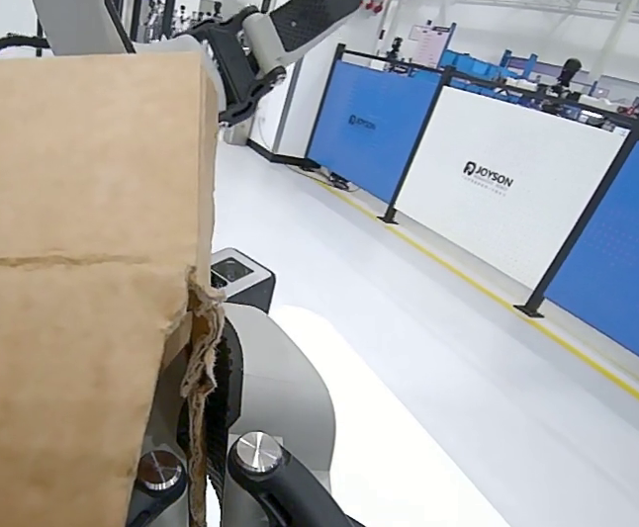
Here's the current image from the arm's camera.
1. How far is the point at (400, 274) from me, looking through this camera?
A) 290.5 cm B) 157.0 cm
A
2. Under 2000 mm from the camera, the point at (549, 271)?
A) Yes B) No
B
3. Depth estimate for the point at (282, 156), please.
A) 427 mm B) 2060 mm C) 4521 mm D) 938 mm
C
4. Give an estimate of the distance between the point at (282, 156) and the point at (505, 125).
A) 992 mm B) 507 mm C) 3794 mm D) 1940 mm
D
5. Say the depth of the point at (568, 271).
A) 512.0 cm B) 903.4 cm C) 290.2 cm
C
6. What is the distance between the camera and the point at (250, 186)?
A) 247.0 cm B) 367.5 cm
B
